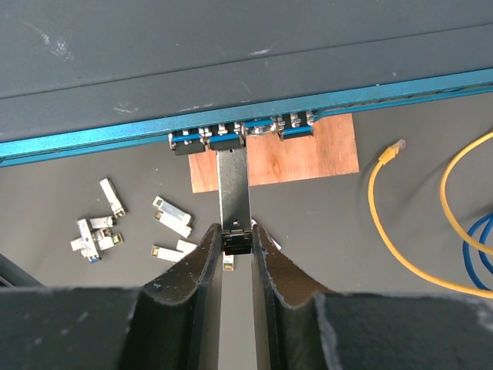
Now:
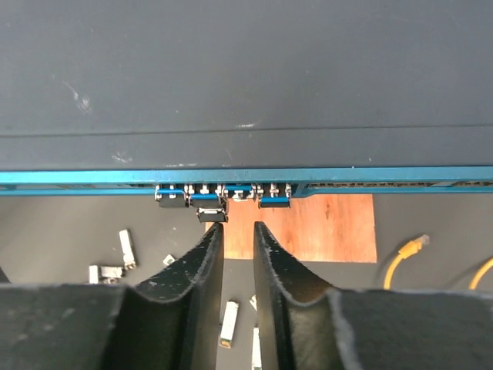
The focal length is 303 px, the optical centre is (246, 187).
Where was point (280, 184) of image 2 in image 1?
[300, 113]
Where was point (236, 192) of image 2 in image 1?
[257, 128]
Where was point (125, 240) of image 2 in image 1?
[107, 189]
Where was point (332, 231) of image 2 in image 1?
[315, 148]
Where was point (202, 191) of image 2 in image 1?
[219, 132]
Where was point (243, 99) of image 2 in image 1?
[251, 21]
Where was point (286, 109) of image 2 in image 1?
[302, 27]
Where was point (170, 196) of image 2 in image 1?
[185, 142]
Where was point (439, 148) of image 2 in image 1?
[462, 53]
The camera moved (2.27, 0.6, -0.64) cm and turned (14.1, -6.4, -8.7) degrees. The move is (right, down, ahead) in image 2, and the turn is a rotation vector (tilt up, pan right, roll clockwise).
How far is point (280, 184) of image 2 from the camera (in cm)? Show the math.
Match in image 1: (300, 113)
Lens distortion: small
Corrected for the turn = (300, 113) rotated by (-14.1, 6.4, 8.7) degrees = (339, 199)
Parallax in x = 339 − 280 = 59 px
Pixels from centre = 339 − 246 = 93 px
Depth = (focal length × move right − pixels from centre × move ahead) / parallax = (303 × 2.27 − 93 × (-0.64)) / 59 = (687.81 − (-59.52)) / 59 = 747.33 / 59 = 12.7 cm
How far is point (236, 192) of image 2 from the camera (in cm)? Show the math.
Match in image 1: (257, 128)
Lens distortion: small
Corrected for the turn = (257, 128) rotated by (-14.1, 6.4, 8.7) degrees = (294, 208)
Parallax in x = 294 − 236 = 58 px
Pixels from centre = 294 − 246 = 48 px
Depth = (focal length × move right − pixels from centre × move ahead) / parallax = (303 × 2.27 − 48 × (-0.64)) / 58 = (687.81 − (-30.72)) / 58 = 718.53 / 58 = 12.4 cm
